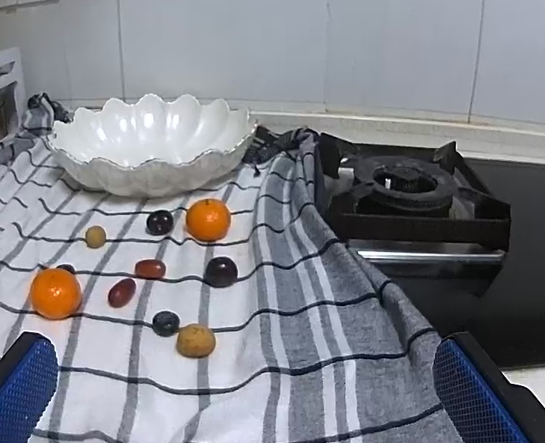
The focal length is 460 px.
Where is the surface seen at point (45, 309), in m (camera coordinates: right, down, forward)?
(-0.184, 0.074, 0.342)

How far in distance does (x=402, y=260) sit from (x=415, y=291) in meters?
0.042

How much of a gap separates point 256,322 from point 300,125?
44.9cm

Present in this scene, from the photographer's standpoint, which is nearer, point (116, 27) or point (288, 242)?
point (288, 242)

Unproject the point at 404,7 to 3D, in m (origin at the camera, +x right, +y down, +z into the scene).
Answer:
(0.210, -0.328, 0.640)

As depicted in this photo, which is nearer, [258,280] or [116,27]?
[258,280]

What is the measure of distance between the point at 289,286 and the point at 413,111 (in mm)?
458

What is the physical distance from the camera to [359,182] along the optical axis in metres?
0.494

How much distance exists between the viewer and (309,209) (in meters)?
0.448

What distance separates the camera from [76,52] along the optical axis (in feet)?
2.270

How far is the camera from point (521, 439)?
73mm

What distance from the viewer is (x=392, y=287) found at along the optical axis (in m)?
0.362

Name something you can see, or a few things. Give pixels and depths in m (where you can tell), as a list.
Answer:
- gas hob (419, 192)
- white scalloped bowl (153, 144): 0.676 m

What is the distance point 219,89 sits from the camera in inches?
28.44

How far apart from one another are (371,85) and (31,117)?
566 millimetres

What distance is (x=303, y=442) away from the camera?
0.266 meters

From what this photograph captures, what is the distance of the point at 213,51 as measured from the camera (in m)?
0.689

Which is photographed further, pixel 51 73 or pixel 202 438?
pixel 51 73
